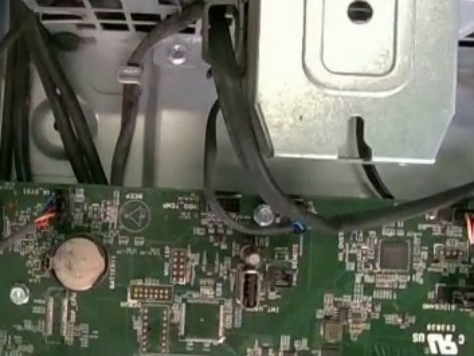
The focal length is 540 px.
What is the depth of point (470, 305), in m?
0.204
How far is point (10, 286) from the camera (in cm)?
21.0
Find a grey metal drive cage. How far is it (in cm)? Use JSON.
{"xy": [355, 6], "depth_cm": 12.9}
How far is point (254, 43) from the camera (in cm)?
13.2
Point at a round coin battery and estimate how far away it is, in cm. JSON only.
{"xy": [81, 257], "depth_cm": 20.3}
